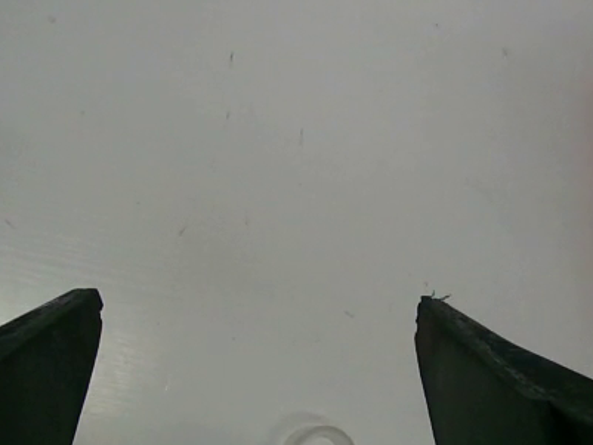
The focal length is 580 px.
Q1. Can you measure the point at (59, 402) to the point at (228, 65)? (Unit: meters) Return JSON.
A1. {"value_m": 0.401}

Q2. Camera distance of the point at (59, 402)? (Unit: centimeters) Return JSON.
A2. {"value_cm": 12.0}

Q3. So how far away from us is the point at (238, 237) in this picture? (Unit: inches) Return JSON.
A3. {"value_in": 17.3}

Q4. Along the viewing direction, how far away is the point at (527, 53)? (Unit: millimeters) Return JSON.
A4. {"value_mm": 617}

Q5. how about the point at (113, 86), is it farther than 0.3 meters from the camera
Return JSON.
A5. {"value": true}

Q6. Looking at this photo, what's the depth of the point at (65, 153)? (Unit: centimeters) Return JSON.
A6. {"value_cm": 41.4}

